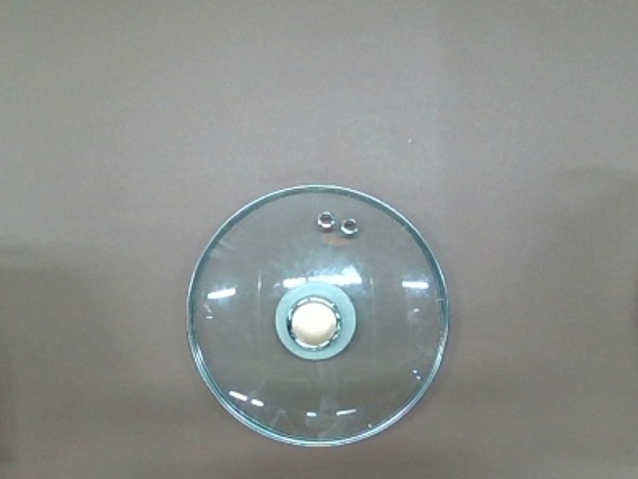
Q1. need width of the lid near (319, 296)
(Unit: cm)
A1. Approx. 23.5 cm.

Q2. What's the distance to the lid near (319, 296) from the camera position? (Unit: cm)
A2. Approx. 53.5 cm.

